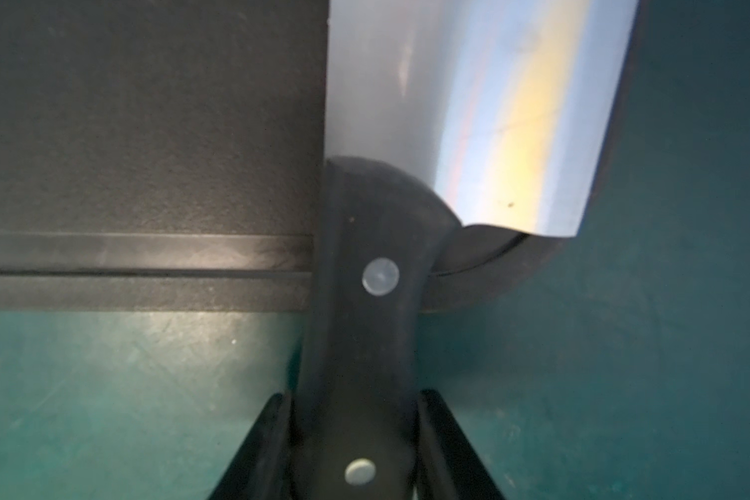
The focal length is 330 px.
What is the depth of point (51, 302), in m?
0.09
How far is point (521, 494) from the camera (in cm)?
11.4
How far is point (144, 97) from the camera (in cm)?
7.7
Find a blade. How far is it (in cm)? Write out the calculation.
Position in the image: (480, 35)
Opposite edges: (328, 78), (615, 90)
Span in pixels = sqrt((615 - 328)^2 + (90 - 78)^2) = 287 px
Actual span: about 6.4 cm
Depth = focal length * actual span / span in pixels = 330 * 6.4 / 287 = 7.4 cm
